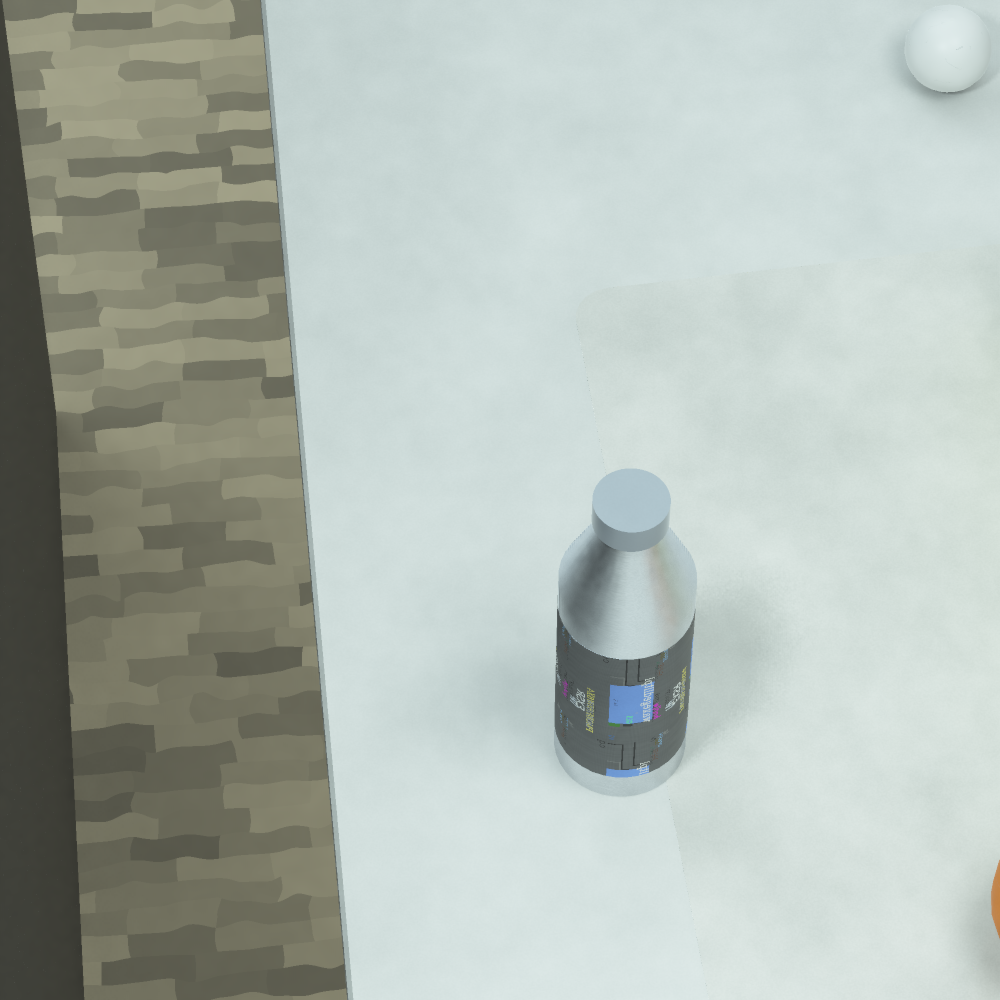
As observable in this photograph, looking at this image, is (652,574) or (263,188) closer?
(652,574)

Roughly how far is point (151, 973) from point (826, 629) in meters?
0.779

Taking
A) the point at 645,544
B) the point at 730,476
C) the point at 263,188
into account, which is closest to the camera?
the point at 645,544

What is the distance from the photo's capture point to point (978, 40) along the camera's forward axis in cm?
200.0

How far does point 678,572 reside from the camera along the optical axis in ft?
5.606

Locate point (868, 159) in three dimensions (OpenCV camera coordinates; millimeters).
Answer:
(167, -154, 2004)

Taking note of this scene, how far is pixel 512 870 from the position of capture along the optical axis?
5.865 ft

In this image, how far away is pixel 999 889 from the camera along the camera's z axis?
1.730 metres

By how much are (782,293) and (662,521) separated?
0.304 m

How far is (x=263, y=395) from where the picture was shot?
2.762 m

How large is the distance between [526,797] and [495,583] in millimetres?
107

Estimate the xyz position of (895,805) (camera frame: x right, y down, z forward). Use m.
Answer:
(0.162, 0.125, 1.806)

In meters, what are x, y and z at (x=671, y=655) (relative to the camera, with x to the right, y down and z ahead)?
(0.067, 0.061, 1.733)

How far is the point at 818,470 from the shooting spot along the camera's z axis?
1.903 meters

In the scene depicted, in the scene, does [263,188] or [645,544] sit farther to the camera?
[263,188]

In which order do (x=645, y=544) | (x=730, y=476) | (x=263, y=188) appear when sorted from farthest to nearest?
(x=263, y=188) → (x=730, y=476) → (x=645, y=544)

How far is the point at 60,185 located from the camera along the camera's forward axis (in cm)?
285.9

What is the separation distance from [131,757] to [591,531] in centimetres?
95.1

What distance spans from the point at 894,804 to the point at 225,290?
1.090 meters

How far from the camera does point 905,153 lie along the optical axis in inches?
78.98

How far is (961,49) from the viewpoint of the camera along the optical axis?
6.551ft

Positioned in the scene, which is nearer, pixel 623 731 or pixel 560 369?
pixel 623 731

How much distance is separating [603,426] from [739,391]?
63mm
